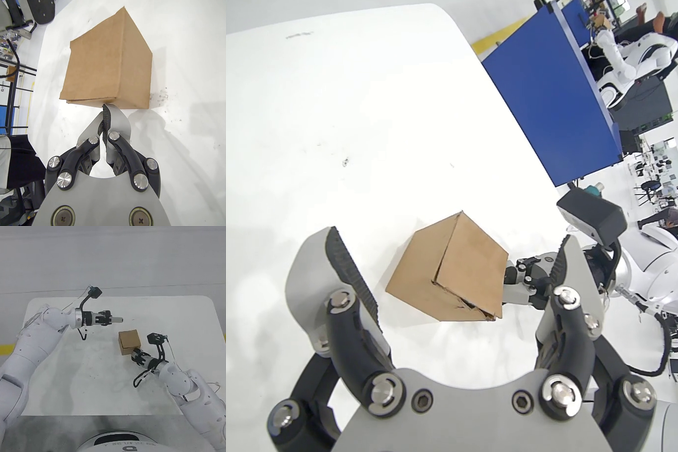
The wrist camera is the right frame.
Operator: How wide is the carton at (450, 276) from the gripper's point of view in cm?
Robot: 11.7
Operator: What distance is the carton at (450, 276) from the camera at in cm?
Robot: 20.0
